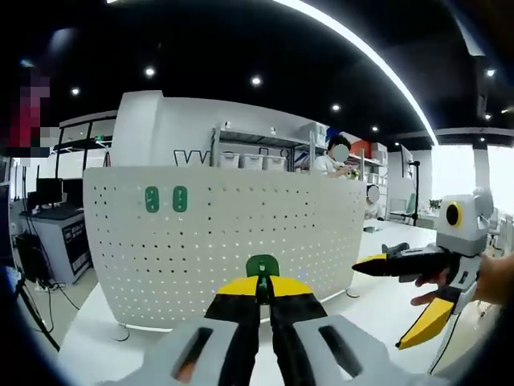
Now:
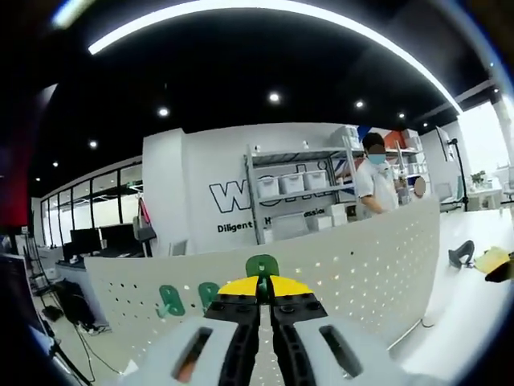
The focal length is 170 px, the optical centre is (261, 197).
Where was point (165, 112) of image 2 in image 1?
[151, 72]
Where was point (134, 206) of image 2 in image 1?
[99, 161]
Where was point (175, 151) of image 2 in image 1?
[150, 111]
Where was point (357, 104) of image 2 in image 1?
[334, 107]
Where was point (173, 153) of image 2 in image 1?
[147, 113]
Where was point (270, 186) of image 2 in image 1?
[230, 161]
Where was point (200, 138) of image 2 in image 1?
[176, 104]
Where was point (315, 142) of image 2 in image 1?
[282, 131]
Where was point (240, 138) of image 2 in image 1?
[214, 112]
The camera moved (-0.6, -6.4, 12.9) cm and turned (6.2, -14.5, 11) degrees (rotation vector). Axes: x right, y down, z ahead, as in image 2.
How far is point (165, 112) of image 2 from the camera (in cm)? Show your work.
Match in image 1: (151, 72)
Lens distortion: too large to triangulate
Estimated depth ≈ 192.7 cm
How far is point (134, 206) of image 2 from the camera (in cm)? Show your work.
Match in image 1: (99, 161)
Lens distortion: too large to triangulate
Estimated depth ≈ 273.3 cm
